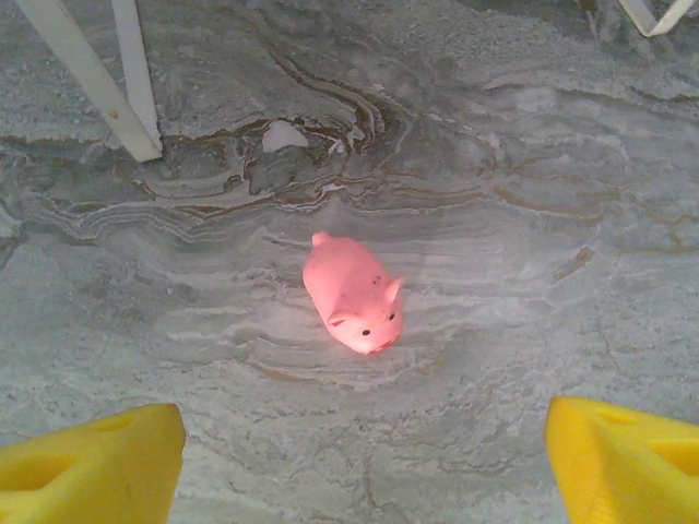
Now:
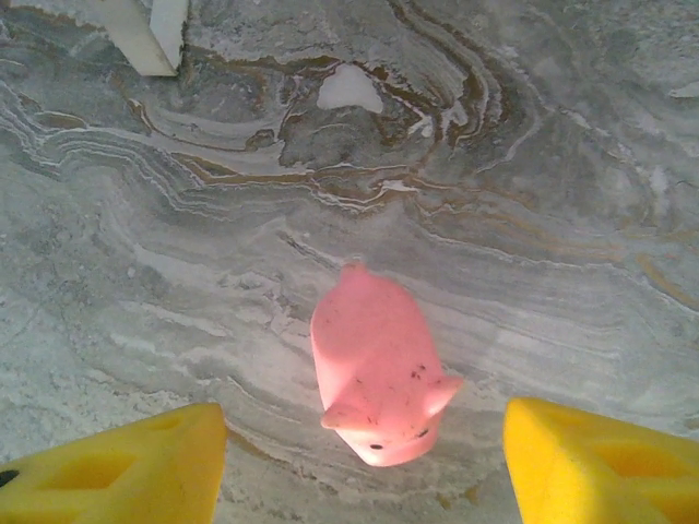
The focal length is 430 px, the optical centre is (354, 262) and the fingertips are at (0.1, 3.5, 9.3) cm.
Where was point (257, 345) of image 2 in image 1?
[270, 311]
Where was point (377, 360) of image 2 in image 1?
[350, 280]
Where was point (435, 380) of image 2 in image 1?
[388, 282]
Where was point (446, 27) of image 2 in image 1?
[333, 82]
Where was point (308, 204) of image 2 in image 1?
[277, 214]
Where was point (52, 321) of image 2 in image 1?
[123, 339]
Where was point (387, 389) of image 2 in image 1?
[361, 294]
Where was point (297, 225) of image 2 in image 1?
[274, 229]
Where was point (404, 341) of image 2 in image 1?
[363, 265]
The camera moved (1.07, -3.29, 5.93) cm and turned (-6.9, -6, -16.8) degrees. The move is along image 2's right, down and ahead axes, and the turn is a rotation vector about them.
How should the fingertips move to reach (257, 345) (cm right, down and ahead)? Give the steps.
In image 1: (270, 311)
Lens distortion: small
With the camera's turn undone = (270, 311) rotated by (6.9, 6, 16.8) degrees = (313, 240)
Shift in y = 240 - 345 = -105 px
Pixels from centre = 240 - 262 = -22 px
Depth = (focal length * move down - pixels from centre * move ahead) / shift = (430 * (-3.29) - (-22) * 5.93) / (-105) = (-1414.7 - (-130.46)) / (-105) = -1284.24 / (-105) = 12.2 cm
Right of the camera = (x - centre x) * depth / focal length = (257 - 354) * 12.2 / 430 = -2.8 cm
Down from the camera = (y - centre y) * depth / focal length = (345 - 262) * 12.2 / 430 = 2.4 cm
Offset = (right, down, depth) - fingertips = (-2.8, 2.4, 12.2) - (0.1, 3.5, 9.3) = (-2.9, -1.1, 2.9) cm
Between the fingers? no
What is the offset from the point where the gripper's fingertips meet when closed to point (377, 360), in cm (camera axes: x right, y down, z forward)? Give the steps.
In image 1: (350, 280)
Lens distortion: small
With the camera's turn undone = (350, 280) rotated by (6.9, 6, 16.8) degrees = (397, 233)
Shift in y = 233 - 360 = -127 px
Pixels from centre = 233 - 262 = -29 px
Depth = (focal length * move down - pixels from centre * move ahead) / shift = (430 * (-3.29) - (-29) * 5.93) / (-127) = (-1414.7 - (-171.97)) / (-127) = -1242.73 / (-127) = 9.8 cm
Right of the camera = (x - centre x) * depth / focal length = (377 - 354) * 9.8 / 430 = 0.5 cm
Down from the camera = (y - centre y) * depth / focal length = (360 - 262) * 9.8 / 430 = 2.2 cm
Offset = (right, down, depth) - fingertips = (0.5, 2.2, 9.8) - (0.1, 3.5, 9.3) = (0.4, -1.3, 0.5) cm
Between the fingers? maybe
